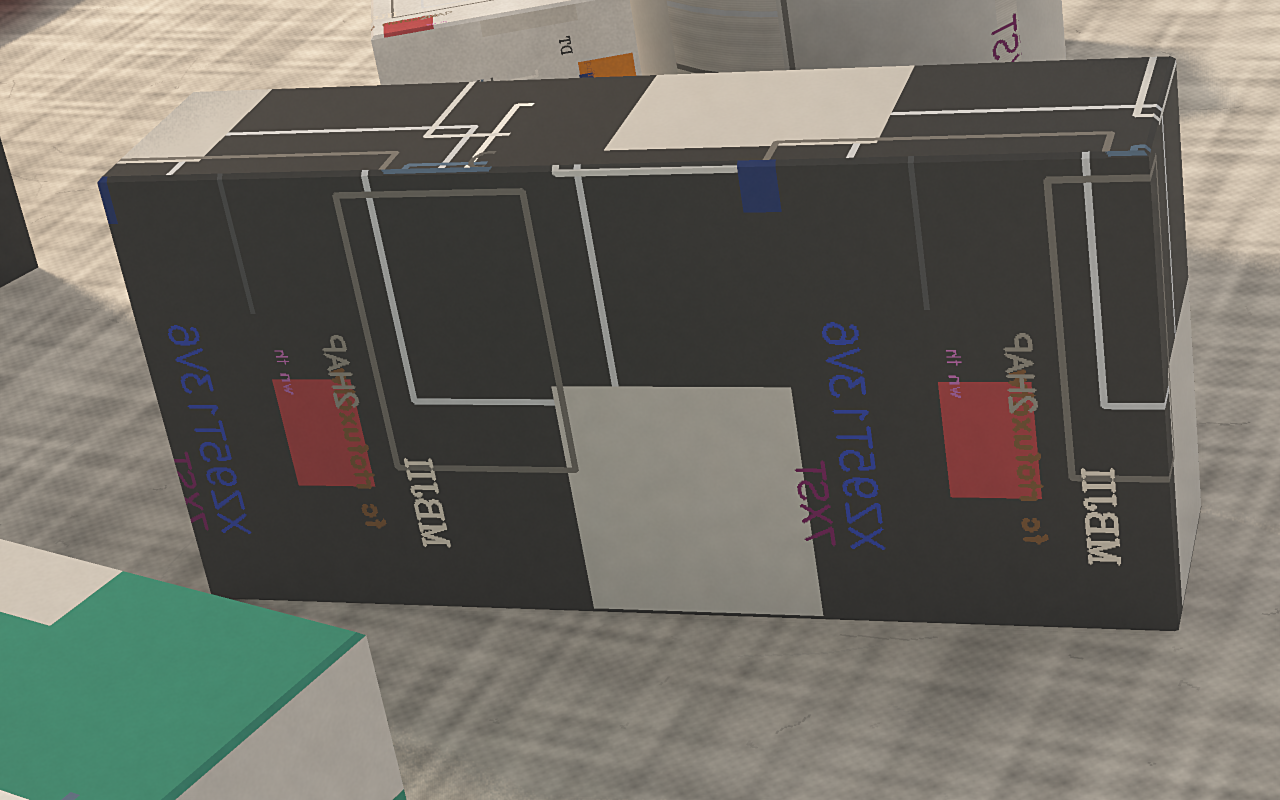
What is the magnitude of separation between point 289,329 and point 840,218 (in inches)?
4.09

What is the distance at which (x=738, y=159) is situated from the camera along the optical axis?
0.406m

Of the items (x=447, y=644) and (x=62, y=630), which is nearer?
(x=62, y=630)

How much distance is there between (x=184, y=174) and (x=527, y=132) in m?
0.060

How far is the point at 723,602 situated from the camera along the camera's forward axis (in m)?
0.449

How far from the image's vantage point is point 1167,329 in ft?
1.339

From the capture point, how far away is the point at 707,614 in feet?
1.483

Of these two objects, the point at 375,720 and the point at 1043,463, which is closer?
the point at 375,720

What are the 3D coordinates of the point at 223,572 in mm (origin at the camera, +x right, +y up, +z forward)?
(-79, -33, 479)

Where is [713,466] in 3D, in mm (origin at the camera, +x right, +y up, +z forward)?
(13, -11, 435)

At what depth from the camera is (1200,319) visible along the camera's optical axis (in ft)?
1.711

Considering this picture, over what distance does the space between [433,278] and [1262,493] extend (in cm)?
15.5

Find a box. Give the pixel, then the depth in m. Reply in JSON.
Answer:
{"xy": [682, 341], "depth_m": 0.425}

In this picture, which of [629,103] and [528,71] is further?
[528,71]

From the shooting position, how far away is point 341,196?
1.409 ft

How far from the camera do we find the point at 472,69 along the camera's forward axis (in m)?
0.625

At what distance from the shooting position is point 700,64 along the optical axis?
49.8cm

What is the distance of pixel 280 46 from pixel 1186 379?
15.59 inches
